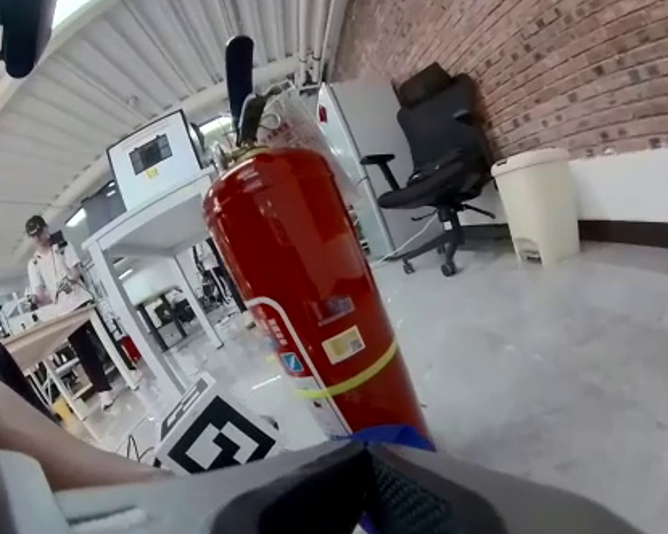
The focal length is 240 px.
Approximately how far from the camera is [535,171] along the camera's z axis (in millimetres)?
648

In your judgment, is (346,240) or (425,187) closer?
(346,240)

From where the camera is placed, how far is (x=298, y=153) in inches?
7.94

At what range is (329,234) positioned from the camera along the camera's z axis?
20.2cm

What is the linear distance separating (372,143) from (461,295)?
150.1 centimetres

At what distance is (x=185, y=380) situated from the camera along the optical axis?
1.16m

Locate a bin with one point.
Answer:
[538,205]

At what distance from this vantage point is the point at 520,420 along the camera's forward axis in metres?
0.24

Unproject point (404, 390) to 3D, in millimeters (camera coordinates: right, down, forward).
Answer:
(74, 128, 226)

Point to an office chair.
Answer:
(438, 153)

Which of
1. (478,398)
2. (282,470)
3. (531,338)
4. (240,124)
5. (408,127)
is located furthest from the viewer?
(408,127)

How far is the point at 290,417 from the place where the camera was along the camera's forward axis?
1.629 ft

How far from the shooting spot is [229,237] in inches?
7.69

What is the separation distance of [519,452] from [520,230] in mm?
842

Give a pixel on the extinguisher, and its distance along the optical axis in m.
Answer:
[301, 298], 0.192 m

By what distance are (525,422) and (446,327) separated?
0.37 metres

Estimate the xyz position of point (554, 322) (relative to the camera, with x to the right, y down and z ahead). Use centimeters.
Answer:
(48.4, 9.9, 39.9)

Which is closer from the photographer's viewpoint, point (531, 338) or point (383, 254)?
point (531, 338)

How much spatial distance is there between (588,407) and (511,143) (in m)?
1.36

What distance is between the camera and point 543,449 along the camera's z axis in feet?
0.59
